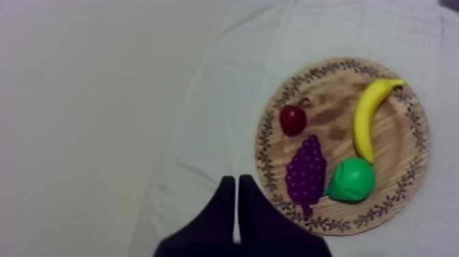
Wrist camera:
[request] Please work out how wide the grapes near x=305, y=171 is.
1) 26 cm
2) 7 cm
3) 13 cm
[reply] 2) 7 cm
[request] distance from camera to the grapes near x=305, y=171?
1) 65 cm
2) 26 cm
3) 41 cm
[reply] 3) 41 cm
